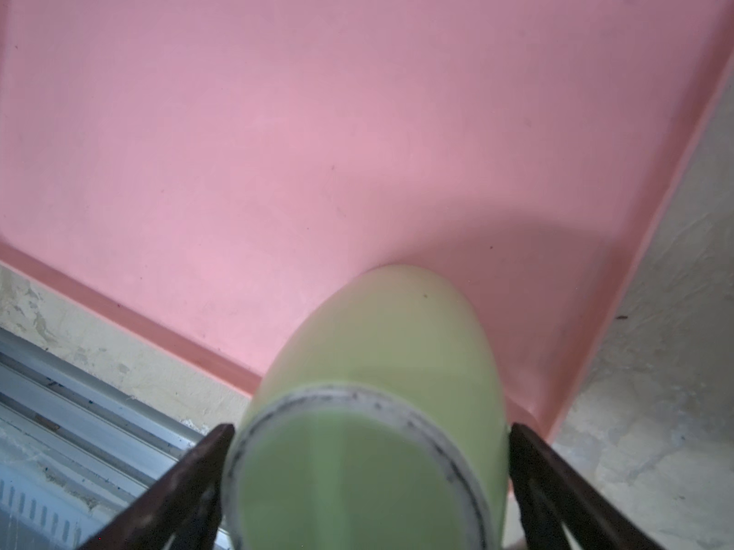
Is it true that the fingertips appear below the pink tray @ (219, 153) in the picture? yes
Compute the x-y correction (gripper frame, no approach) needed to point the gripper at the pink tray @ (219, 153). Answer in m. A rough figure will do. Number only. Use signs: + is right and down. (-0.08, -0.06)
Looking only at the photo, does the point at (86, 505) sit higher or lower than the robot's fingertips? lower
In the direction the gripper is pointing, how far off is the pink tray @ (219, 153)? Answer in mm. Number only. 122
